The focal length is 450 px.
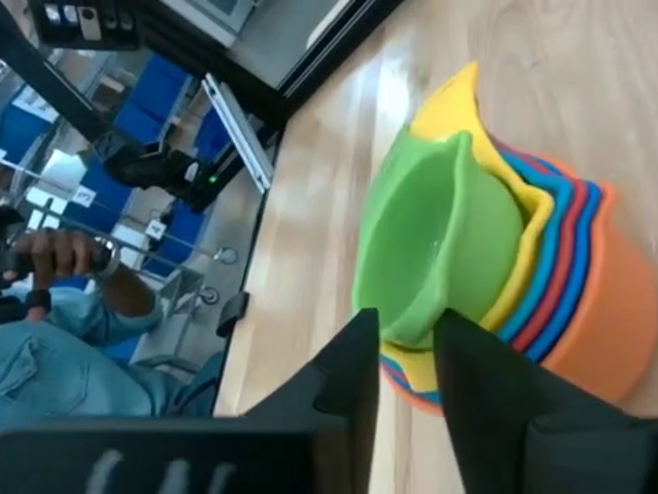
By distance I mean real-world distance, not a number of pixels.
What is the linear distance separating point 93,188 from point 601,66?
291.8cm

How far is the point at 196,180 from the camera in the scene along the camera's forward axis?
0.712 meters

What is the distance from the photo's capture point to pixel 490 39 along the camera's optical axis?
265 millimetres

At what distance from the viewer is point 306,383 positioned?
0.223ft

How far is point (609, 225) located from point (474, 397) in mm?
57

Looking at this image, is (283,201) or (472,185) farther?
(283,201)

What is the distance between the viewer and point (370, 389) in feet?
0.250

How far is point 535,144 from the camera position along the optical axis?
0.198 m

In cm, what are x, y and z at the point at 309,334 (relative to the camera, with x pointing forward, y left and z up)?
(29.6, 1.3, -5.8)

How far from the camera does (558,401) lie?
0.195 feet

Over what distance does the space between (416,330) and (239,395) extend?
27.3 centimetres

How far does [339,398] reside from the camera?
63mm

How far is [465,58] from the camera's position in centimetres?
27.8

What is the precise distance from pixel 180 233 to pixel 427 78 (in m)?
3.084

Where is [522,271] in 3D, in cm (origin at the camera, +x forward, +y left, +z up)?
(9.8, -4.4, -0.5)

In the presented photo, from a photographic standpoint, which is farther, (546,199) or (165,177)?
(165,177)

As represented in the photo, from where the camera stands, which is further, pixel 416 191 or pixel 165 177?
pixel 165 177
